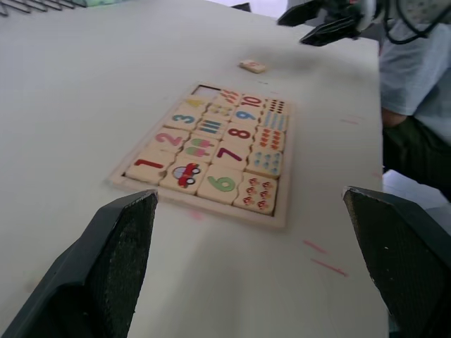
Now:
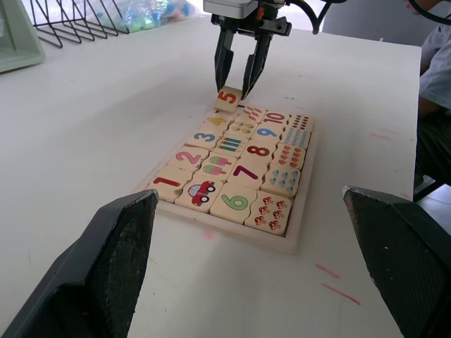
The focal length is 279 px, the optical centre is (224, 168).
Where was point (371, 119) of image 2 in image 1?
[340, 105]
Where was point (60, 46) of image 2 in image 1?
[5, 14]
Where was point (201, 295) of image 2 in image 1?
[197, 276]
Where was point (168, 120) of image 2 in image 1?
[141, 100]
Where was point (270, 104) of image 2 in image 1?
[245, 88]
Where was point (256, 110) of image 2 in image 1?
[233, 93]
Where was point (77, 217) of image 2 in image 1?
[52, 202]
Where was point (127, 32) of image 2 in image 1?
[85, 5]
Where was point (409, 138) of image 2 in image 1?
[375, 124]
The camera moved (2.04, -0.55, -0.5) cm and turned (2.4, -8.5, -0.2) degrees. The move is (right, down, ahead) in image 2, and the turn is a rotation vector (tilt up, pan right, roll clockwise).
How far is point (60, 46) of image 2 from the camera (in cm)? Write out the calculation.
In image 1: (5, 14)
Lens distortion: small
Without the rotation = (5, 14) rotated by (-2.4, 8.5, 0.2) degrees = (69, 42)
Disparity in x = 69 - 60 = 9 px, too small to triangulate
Depth by eye: about 51.0 cm
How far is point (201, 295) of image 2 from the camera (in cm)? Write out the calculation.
In image 1: (197, 276)
Lens distortion: small
Without the rotation = (197, 276) rotated by (-2.4, 8.5, 0.2) degrees = (238, 289)
Disparity in x = 238 - 201 = 37 px
Pixels from centre = 238 - 224 = 14 px
Depth = (focal length * move right - pixels from centre * move ahead) / disparity = (279 * 2.04 - 14 * (-0.5)) / 37 = (569.16 - (-7)) / 37 = 576.16 / 37 = 15.6 cm
